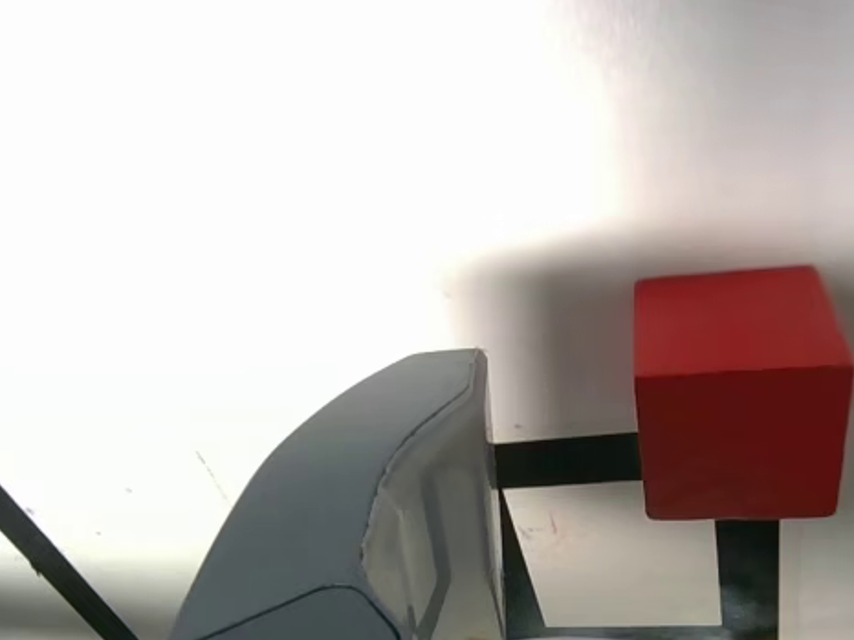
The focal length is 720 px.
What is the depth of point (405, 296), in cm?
18.2
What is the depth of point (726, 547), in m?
0.220
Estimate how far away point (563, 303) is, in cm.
17.6
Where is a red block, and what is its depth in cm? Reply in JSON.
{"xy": [743, 356], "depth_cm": 13.1}
